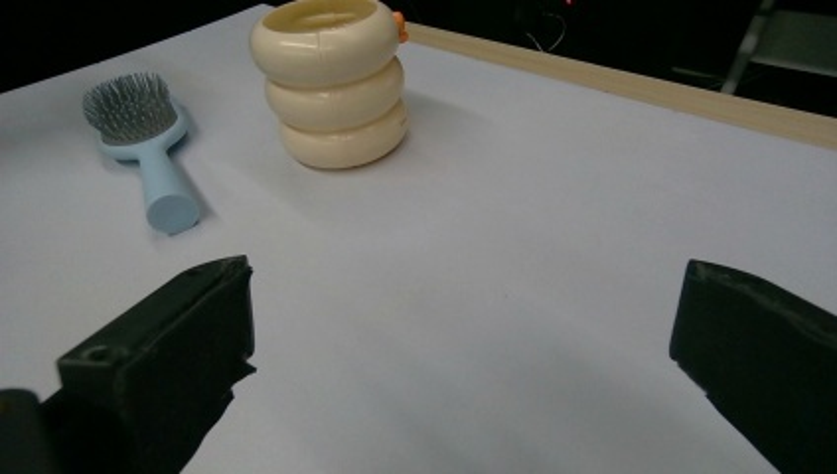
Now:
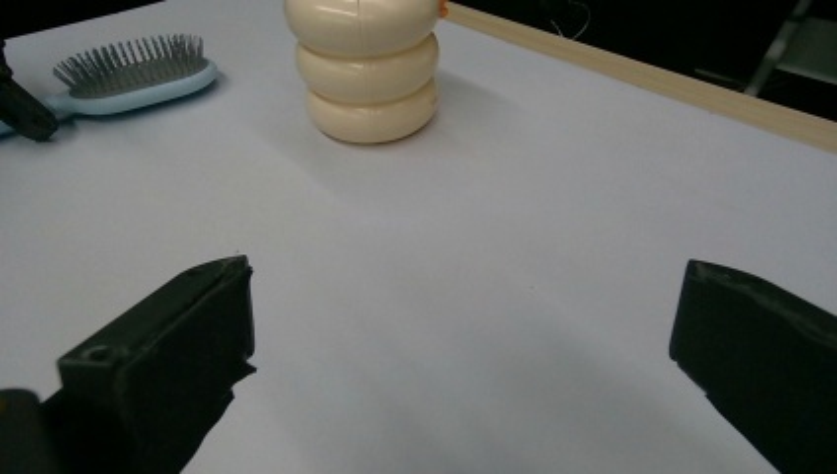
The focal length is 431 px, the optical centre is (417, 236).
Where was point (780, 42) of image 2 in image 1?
[752, 36]
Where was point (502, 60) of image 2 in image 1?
[471, 77]
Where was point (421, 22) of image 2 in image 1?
[383, 48]
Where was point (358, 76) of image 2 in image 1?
[325, 104]
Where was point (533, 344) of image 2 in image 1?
[511, 352]
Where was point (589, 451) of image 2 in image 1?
[570, 454]
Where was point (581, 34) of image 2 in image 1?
[556, 45]
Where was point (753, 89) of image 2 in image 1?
[730, 86]
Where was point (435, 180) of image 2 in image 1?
[409, 199]
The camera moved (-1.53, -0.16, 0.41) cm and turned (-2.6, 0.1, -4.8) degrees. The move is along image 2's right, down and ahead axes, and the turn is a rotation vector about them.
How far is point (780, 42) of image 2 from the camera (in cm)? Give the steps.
Match in image 1: (752, 36)
Lens distortion: small
Without the rotation = (752, 36) rotated by (2.6, -0.1, 4.8) degrees = (774, 42)
Shift in x = 774 - 780 = -6 px, too small to triangulate
Depth by eye: about 121.8 cm
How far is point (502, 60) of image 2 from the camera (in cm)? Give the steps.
Match in image 1: (471, 77)
Lens distortion: small
Without the rotation = (471, 77) rotated by (2.6, -0.1, 4.8) degrees = (485, 60)
Shift in x = 485 - 502 = -17 px
Pixels from centre = 485 - 417 = 68 px
Depth = (focal length * move right - pixels from centre * move ahead) / shift = (431 * (-1.53) - 68 * 0.41) / (-17) = (-659.43 - 27.88) / (-17) = -687.31 / (-17) = 40.4 cm
